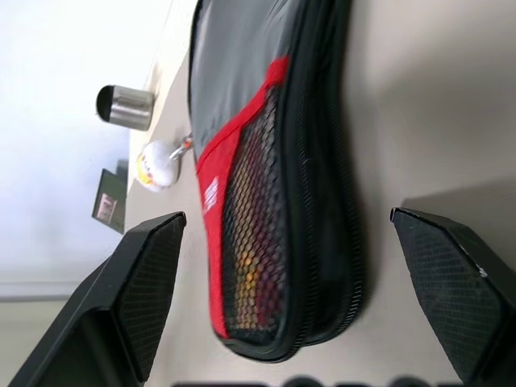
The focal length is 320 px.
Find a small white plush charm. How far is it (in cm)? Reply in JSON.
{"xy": [158, 163], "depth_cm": 33.9}
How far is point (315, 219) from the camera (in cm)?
10.4
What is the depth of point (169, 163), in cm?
34.5
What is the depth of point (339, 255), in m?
0.104
